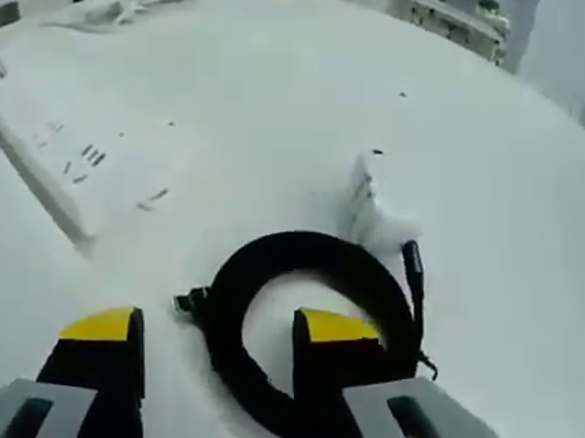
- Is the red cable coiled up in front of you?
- The coiled cable is black, not red.
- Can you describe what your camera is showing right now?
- Two black gripper fingers with yellow tips reach over a white surface where a coiled black cable lies beside a small white object, with a flat white item with dark slots off to the left.
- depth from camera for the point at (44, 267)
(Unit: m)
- ~0.127 m
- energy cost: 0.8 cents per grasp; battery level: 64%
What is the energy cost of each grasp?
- 0.8 cents per grasp
